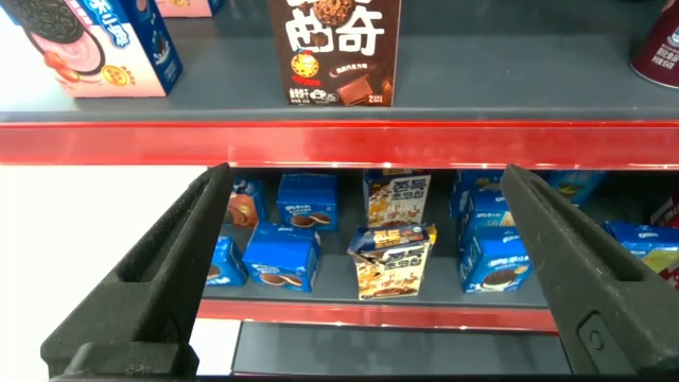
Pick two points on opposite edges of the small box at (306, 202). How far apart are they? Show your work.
Physical span ≈ 10.1 cm
Edge pixels: (278, 202), (336, 202)
Span in pixels = 336 − 278 = 58 px
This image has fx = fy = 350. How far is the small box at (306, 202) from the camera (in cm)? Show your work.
Distance from the camera = focal length × physical span / span in pixels = 350 × 10.1 / 58 = 60.9 cm
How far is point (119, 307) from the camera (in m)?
0.073
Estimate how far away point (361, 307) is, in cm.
56.6
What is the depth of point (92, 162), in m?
0.267
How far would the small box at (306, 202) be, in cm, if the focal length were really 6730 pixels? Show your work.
Distance from the camera = focal length × physical span / span in pixels = 6730 × 10.1 / 58 = 1171.9 cm
